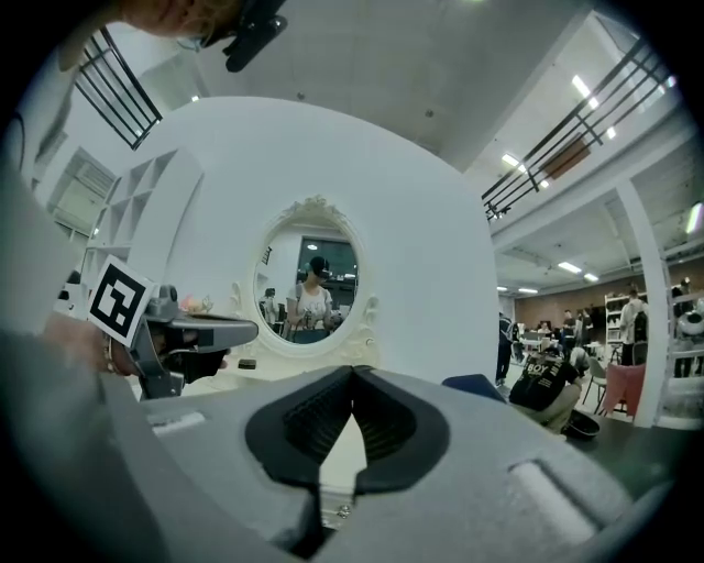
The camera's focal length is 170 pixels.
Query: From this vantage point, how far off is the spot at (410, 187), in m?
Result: ~0.850 m
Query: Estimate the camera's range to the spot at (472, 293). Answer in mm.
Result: ~759 mm
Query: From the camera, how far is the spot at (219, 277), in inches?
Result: ~26.2 in
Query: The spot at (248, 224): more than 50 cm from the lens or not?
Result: Yep
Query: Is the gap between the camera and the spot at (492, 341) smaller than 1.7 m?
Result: Yep
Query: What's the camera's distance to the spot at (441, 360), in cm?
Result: ~68.2 cm
